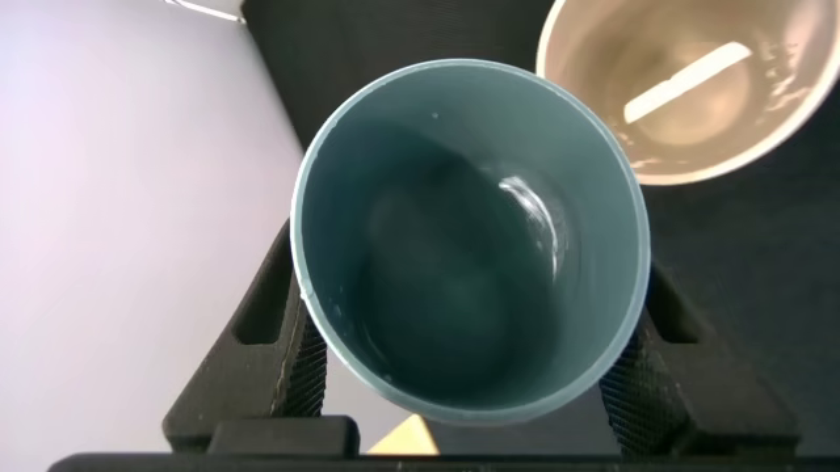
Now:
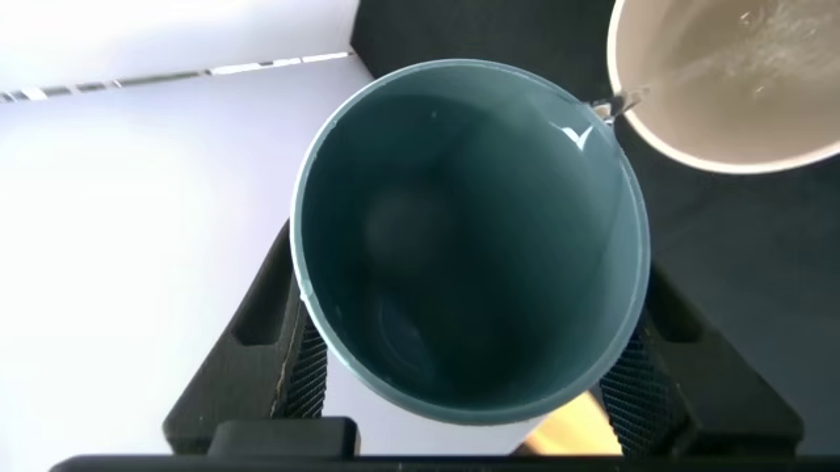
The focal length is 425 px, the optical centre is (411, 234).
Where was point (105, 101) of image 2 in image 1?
out of view
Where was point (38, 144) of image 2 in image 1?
out of view
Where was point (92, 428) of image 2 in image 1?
out of view
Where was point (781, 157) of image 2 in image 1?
[674, 173]
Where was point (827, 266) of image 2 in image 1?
hidden
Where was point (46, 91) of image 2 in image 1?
out of view
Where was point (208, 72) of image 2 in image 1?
out of view
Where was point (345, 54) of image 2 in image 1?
[236, 18]
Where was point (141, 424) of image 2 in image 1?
out of view
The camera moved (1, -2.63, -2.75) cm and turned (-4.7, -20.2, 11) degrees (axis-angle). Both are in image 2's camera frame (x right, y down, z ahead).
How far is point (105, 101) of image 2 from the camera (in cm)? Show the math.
Match in image 1: out of view, so can't triangulate
Depth ≈ 36.2 cm
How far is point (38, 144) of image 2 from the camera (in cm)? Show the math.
Match in image 1: out of view, so can't triangulate
Depth ≈ 33.0 cm
